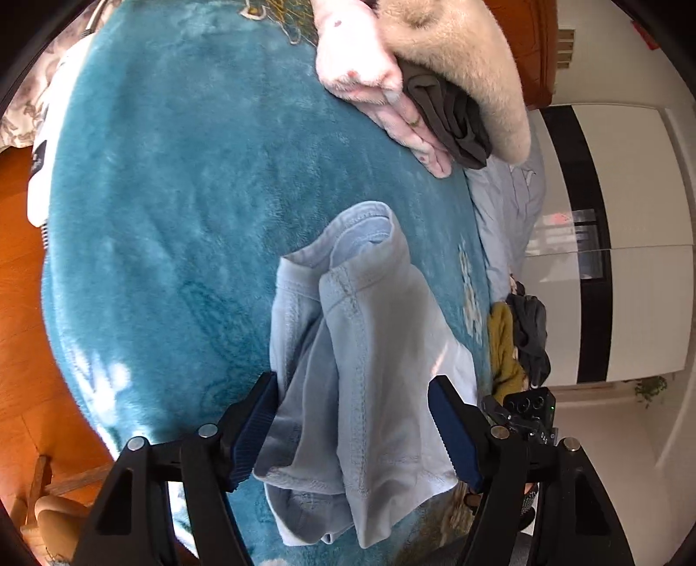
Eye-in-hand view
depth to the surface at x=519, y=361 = 0.60m.
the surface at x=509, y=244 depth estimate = 0.78m.
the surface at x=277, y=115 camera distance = 0.12m.
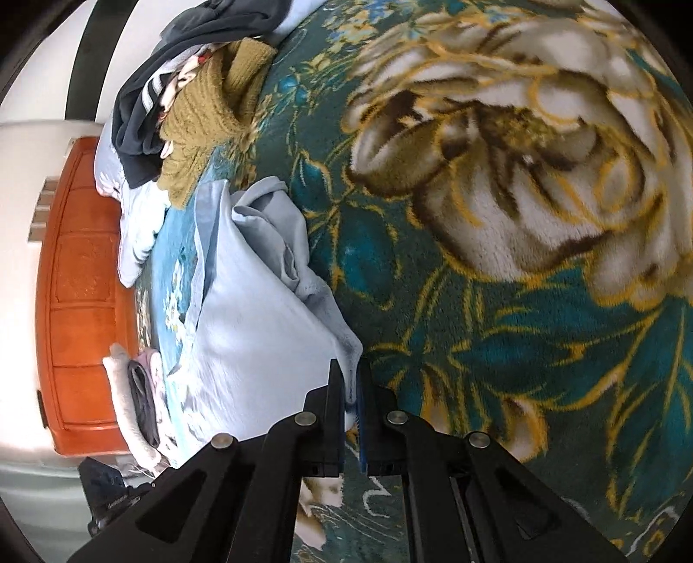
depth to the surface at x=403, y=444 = 0.07m.
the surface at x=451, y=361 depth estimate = 0.10m.
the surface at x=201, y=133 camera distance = 0.23m.
